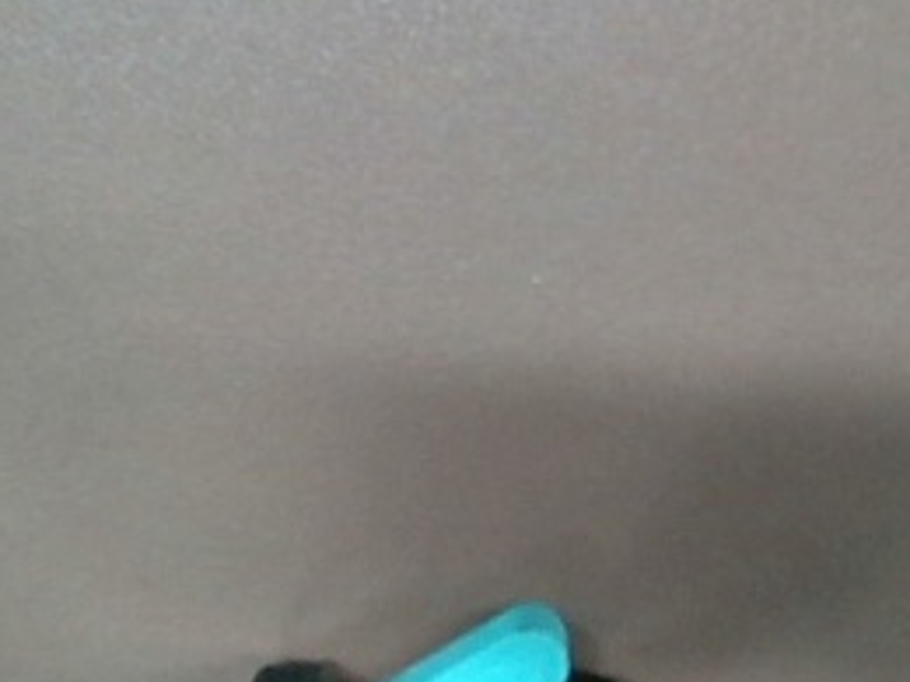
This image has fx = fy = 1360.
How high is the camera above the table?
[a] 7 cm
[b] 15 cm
b
